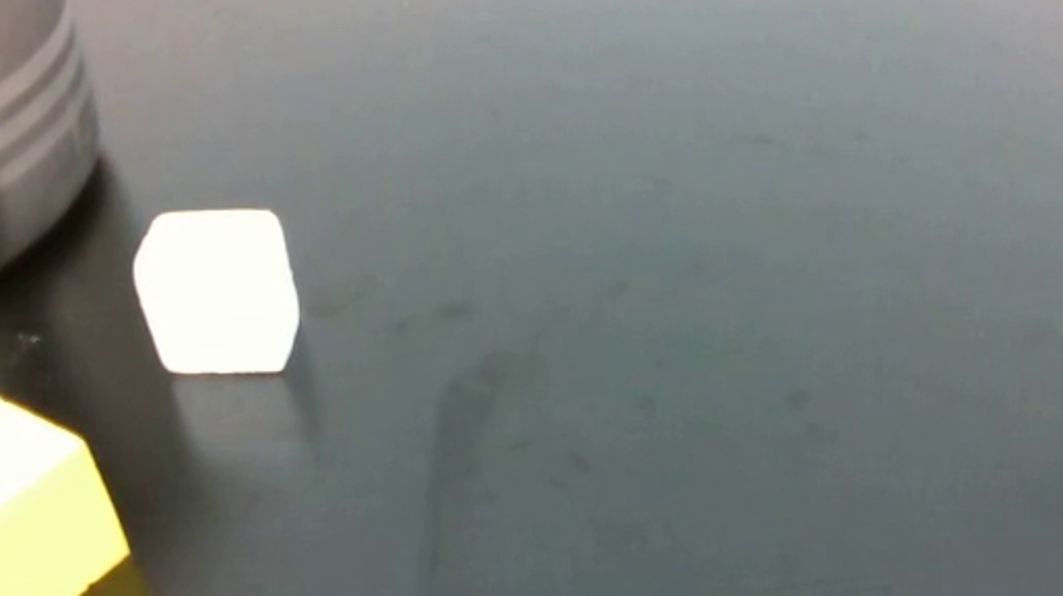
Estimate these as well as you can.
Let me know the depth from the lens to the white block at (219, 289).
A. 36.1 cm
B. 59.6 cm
A
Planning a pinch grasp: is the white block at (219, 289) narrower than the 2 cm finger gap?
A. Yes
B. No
B
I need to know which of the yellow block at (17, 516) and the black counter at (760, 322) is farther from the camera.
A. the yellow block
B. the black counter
B
